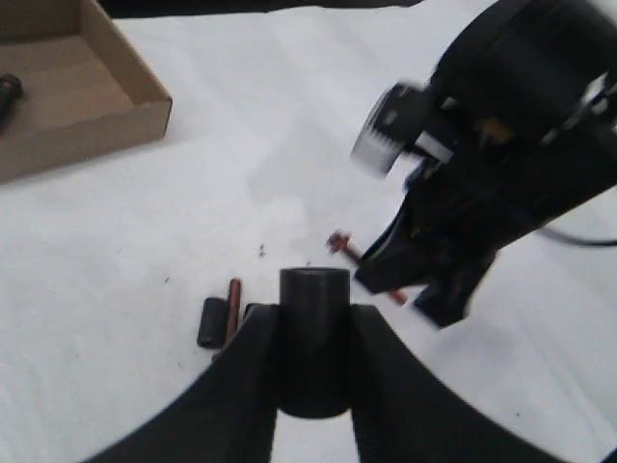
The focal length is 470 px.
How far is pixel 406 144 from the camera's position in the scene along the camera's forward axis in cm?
22.0

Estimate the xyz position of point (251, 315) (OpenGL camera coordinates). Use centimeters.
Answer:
(-1.3, -2.4, -10.8)

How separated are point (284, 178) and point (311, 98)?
5.14 inches

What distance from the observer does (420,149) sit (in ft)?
0.73

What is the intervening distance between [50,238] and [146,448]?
32.2 centimetres

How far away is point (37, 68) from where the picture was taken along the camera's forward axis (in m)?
0.42

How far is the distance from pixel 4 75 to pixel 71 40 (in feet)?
0.29

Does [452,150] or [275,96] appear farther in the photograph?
[275,96]

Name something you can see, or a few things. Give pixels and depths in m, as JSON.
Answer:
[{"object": "sleeve", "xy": [315, 367], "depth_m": 0.101}]

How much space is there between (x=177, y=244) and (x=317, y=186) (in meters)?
0.15

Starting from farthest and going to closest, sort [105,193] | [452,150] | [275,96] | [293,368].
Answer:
[275,96] → [105,193] → [452,150] → [293,368]

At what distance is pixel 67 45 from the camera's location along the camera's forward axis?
44.6 centimetres

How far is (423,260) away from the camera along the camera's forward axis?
0.26 meters

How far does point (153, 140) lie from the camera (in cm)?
42.1

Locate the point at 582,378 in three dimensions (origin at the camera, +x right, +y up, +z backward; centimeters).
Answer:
(25.8, -15.9, -45.4)

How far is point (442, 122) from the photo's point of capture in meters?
0.22

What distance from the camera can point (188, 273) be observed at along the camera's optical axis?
0.36m
